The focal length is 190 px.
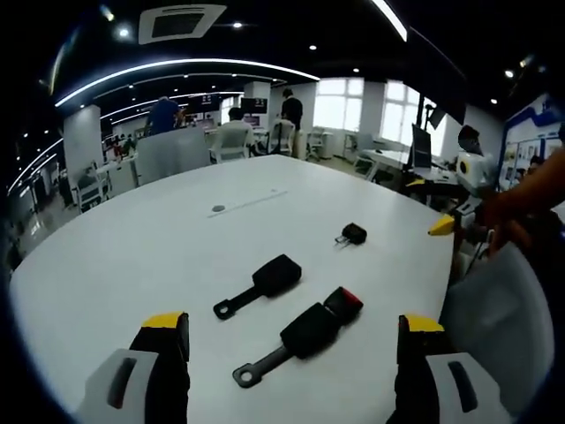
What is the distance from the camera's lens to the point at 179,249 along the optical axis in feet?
1.183

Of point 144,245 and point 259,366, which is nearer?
point 259,366

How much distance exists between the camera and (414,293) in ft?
0.928

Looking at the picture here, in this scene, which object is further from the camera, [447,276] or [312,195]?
[312,195]

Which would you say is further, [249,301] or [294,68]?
[294,68]

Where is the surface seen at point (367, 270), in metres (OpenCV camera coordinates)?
(0.149, 0.088, 0.339)

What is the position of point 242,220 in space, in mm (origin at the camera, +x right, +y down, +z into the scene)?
(-128, -14, 474)

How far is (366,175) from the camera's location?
2230 millimetres

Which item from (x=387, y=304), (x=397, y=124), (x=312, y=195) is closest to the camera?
(x=387, y=304)

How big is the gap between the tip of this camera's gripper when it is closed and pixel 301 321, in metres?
0.125

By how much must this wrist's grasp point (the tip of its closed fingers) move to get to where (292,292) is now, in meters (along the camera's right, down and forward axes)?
(-0.002, 0.051, 0.177)

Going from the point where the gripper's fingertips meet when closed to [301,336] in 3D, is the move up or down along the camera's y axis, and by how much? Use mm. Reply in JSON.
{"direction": "down", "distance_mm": 79}

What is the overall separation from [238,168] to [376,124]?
4.288 metres

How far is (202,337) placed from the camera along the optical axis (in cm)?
20.7

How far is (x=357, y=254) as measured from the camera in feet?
1.244

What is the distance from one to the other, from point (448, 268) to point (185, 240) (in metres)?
0.643

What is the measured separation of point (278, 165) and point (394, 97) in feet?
14.204

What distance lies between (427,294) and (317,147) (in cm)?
463.5

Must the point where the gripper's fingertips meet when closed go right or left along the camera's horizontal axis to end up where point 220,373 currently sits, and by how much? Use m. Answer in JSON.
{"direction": "left", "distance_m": 0.093}

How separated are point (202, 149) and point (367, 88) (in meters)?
4.653

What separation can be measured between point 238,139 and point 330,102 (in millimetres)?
3571

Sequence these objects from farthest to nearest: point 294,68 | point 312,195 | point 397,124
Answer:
1. point 294,68
2. point 397,124
3. point 312,195

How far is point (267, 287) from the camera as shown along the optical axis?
0.280m

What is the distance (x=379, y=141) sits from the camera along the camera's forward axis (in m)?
3.805

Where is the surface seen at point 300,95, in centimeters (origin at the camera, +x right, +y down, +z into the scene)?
(28.6, -418.6, 497.4)

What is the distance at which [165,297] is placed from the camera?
0.829 feet

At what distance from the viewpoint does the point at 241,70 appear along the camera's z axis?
3812 millimetres
